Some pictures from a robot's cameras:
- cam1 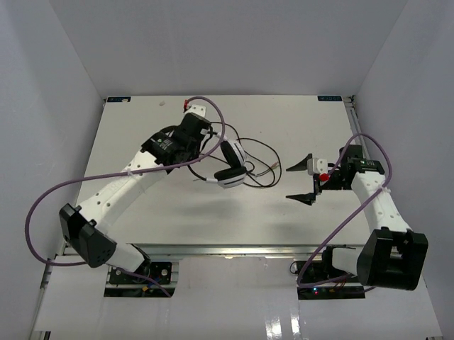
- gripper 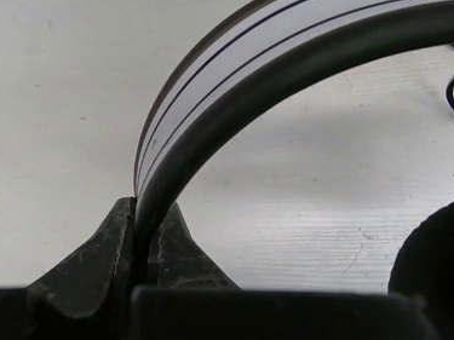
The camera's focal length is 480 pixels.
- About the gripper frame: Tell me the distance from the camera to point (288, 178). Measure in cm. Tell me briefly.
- 37.2 cm or so.
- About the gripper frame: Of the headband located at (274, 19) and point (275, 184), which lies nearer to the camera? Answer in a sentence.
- That would be the headband located at (274, 19).
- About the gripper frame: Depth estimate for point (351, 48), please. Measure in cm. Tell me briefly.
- Roughly 9.0 cm.
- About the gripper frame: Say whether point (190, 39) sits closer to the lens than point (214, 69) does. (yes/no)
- no
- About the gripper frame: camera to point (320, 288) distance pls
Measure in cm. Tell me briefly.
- Looks like 37.9 cm.
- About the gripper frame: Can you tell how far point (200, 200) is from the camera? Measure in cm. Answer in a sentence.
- I'd estimate 37.7 cm.
